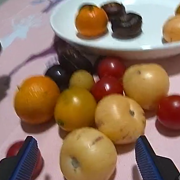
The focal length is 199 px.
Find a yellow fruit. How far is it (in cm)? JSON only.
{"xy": [87, 158], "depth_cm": 11.5}
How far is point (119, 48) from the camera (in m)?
0.186
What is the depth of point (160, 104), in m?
0.149
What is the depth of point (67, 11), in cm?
31.6
